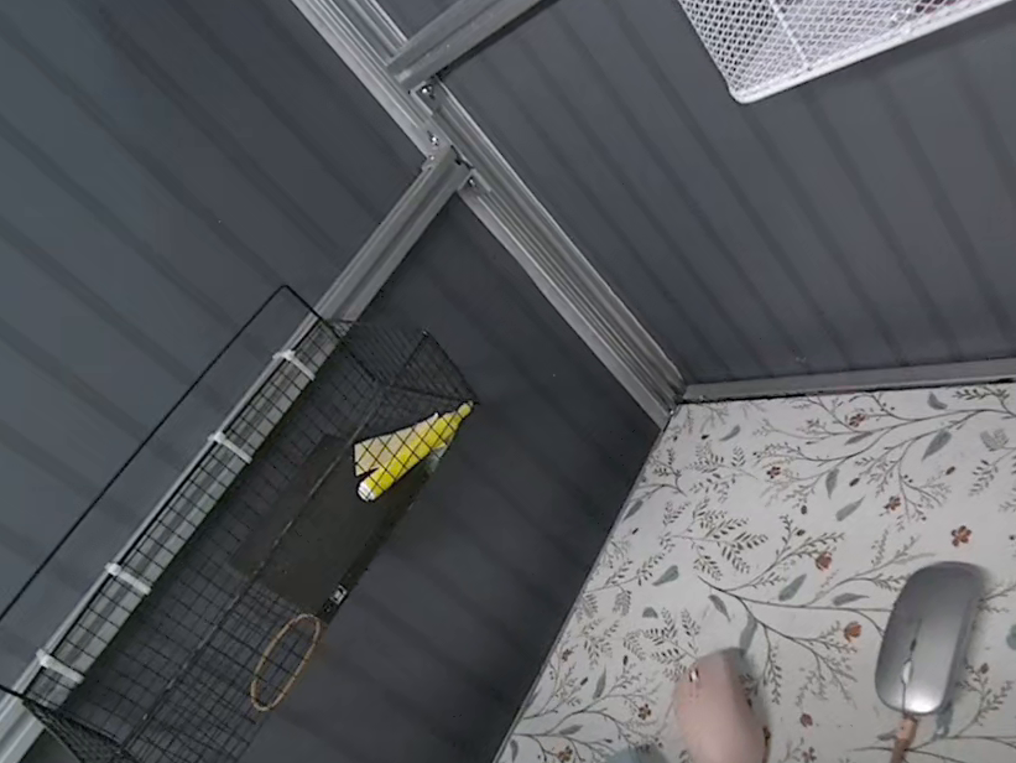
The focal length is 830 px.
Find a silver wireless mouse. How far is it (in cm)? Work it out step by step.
Pixel: (926, 633)
Edge pixels: (904, 713), (947, 563)
Apparent span = √((947 - 904)² + (713 - 563)²) = 156 px
True span ≈ 11.0 cm
Depth = focal length · true span / apparent span = 830 · 11.0 / 156 = 58.5 cm
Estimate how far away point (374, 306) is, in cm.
81.7
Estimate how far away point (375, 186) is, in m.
0.82
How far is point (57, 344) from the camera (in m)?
0.64
